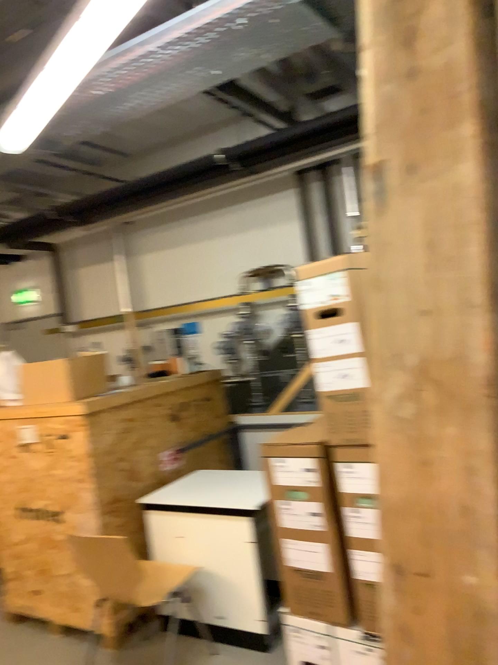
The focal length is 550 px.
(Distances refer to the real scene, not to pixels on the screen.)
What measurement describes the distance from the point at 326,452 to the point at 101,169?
11.3ft

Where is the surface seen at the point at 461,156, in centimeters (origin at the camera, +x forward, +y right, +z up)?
(103, 40, 32)

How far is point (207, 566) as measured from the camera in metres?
2.89

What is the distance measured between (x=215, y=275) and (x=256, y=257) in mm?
416

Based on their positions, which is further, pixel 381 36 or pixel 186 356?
pixel 186 356

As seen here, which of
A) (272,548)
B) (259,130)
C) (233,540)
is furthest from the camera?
(259,130)

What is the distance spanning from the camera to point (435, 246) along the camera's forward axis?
107 cm

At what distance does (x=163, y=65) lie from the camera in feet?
8.01

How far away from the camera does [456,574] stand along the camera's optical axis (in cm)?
99

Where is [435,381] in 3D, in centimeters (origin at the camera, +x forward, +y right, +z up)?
(104, 36, -11)

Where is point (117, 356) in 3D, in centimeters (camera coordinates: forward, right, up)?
(341, -81, -19)

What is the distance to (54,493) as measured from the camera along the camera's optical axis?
3.15m

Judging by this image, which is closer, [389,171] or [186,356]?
[389,171]

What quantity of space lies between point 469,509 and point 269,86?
272cm

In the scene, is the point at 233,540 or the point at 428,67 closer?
the point at 428,67

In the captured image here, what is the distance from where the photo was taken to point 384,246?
112 cm

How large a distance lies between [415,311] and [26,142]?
8.52ft

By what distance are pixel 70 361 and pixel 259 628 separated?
1.85 meters

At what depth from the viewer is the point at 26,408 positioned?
3164mm

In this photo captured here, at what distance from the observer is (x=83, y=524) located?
10.6 ft

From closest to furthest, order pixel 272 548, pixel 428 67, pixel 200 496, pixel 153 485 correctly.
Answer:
pixel 428 67 < pixel 272 548 < pixel 200 496 < pixel 153 485

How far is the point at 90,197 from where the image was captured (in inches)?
172

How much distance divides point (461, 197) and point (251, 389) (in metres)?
3.11
